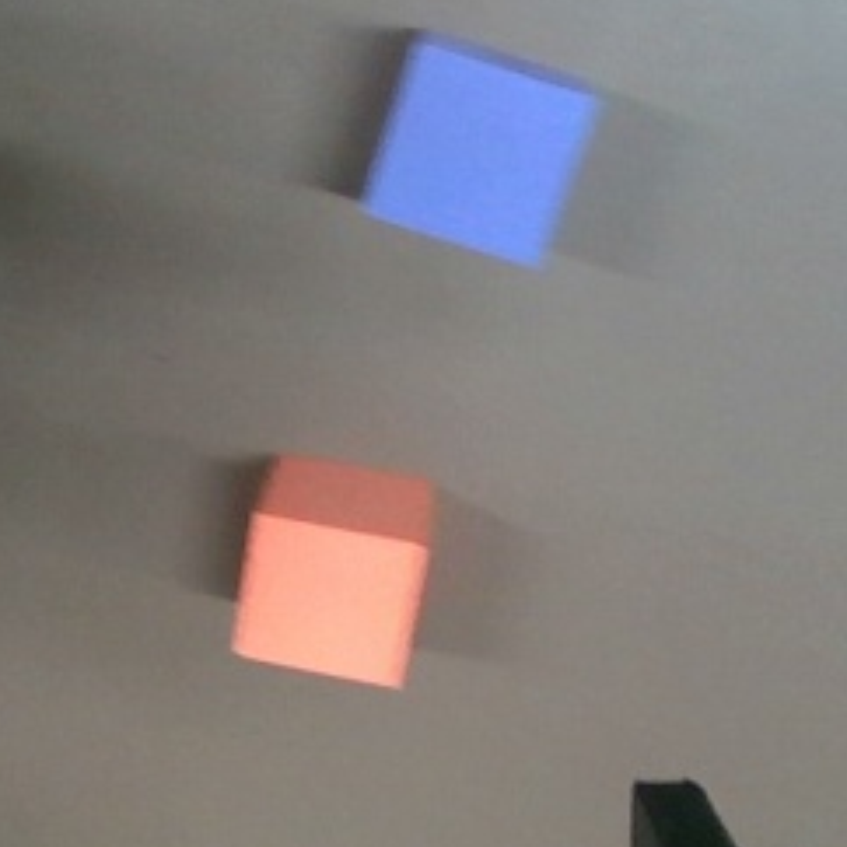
Query: Looking at the blue block at (491, 134), how wide is it?
Result: Best guess: 61 millimeters.
